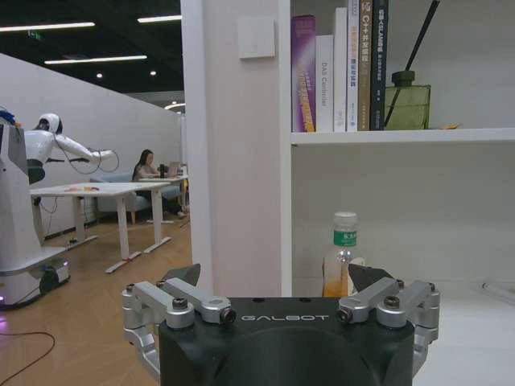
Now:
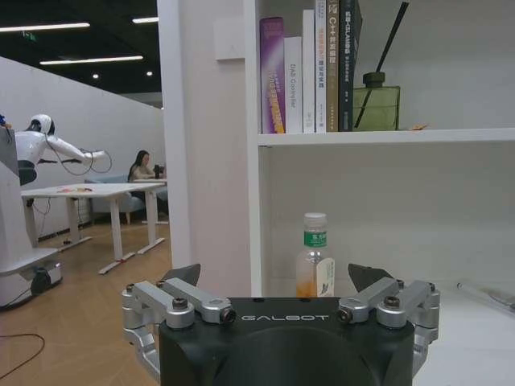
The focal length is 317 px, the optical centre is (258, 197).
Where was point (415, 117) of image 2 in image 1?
[444, 116]
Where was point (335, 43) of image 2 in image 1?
[367, 41]
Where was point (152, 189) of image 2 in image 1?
[158, 188]
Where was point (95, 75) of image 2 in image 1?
[99, 75]
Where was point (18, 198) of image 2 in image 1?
[27, 197]
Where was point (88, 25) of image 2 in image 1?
[94, 24]
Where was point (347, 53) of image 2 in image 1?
[380, 51]
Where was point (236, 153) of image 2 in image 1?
[259, 152]
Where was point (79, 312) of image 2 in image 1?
[87, 311]
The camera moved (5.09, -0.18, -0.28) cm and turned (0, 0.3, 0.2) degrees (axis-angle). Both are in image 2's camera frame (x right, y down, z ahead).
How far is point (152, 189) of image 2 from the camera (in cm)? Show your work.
Same point in image 1: (158, 188)
Lens distortion: small
With the camera's turn undone = (158, 188) rotated by (0, -0.3, -0.2) degrees = (156, 188)
Disparity in x = 156 - 152 = 4 px, too small to triangulate
Depth by eye ~ 391.5 cm
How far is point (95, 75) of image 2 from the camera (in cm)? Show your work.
Same point in image 1: (99, 75)
Lens distortion: small
With the camera's turn undone = (99, 75) rotated by (0, -0.3, -0.2) degrees = (96, 75)
Disparity in x = 96 - 95 = 1 px, too small to triangulate
Depth by eye ~ 627.2 cm
